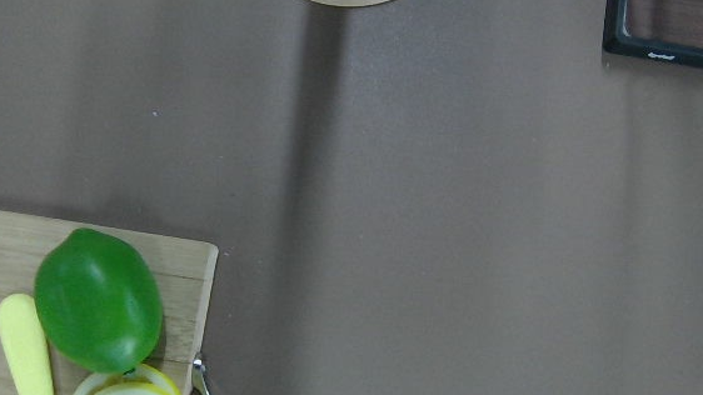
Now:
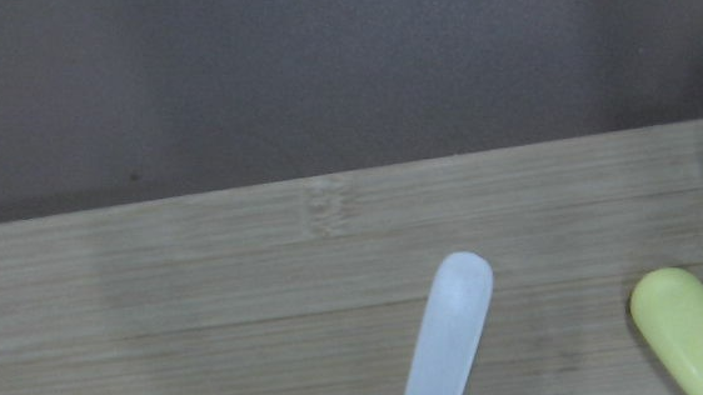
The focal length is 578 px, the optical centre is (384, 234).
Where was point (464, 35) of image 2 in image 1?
out of view
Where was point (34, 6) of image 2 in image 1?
out of view
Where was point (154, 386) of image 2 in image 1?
out of view
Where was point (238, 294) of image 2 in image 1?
out of view
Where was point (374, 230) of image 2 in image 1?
out of view
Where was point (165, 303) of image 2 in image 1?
out of view
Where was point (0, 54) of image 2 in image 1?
out of view
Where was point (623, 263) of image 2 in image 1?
[9, 286]
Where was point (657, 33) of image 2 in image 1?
[96, 173]
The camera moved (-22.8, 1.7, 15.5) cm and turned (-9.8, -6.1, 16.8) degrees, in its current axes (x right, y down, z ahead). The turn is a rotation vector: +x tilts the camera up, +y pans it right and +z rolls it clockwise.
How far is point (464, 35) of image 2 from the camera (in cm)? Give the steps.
Same point in image 1: out of view, so can't triangulate
Estimated depth ≈ 18.7 cm
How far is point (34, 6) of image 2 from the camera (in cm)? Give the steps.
Same point in image 1: out of view, so can't triangulate
Estimated depth ≈ 19.2 cm
